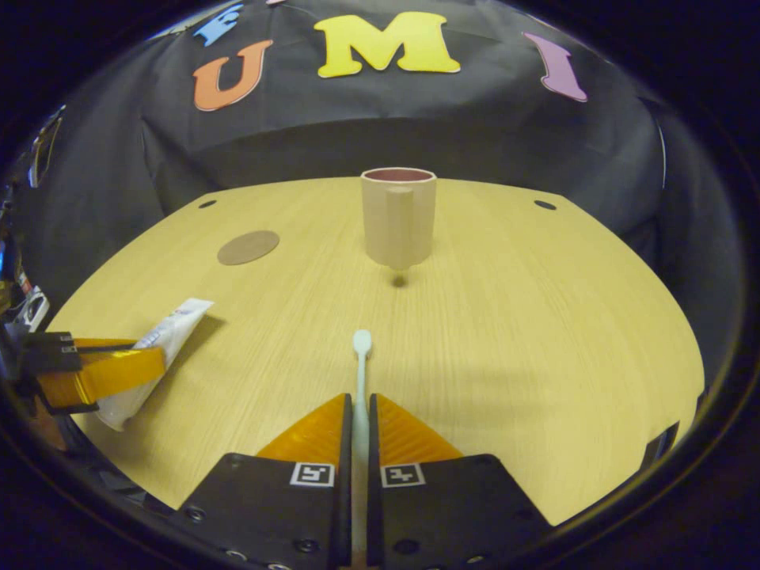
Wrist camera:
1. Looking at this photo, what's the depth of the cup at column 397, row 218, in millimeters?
202 mm
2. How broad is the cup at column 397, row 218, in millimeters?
70 mm
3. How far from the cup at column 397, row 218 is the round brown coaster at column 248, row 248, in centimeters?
23.0 cm
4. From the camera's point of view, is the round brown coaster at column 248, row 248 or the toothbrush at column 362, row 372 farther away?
the round brown coaster
